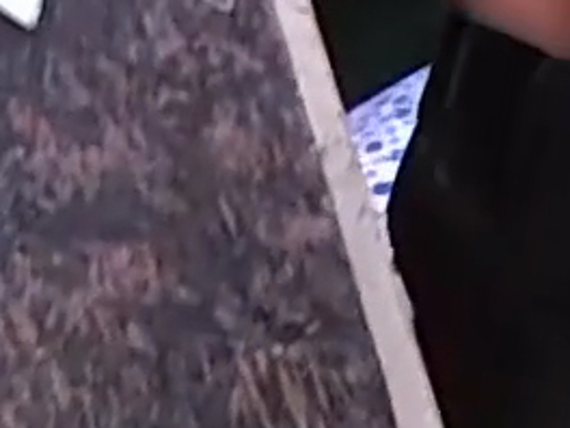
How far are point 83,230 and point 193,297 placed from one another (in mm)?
27

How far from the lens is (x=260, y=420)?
0.26 metres

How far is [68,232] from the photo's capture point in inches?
10.40

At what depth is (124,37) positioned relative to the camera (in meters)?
0.28

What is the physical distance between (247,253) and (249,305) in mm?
11

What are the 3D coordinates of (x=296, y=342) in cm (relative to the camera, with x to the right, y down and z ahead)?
(0.2, 2.6, 25.9)

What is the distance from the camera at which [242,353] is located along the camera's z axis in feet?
0.85

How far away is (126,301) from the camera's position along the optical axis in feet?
0.86

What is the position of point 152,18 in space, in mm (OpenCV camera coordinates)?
(-29, -42, 275)

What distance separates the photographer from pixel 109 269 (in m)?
0.26

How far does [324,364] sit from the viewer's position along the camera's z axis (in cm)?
25.8

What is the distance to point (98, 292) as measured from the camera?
26.1 centimetres

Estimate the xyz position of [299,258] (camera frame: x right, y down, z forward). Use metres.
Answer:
(0.003, 0.009, 0.263)

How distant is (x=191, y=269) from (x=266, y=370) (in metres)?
0.03

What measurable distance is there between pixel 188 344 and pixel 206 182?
3.4cm

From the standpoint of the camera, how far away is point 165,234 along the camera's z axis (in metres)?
0.26
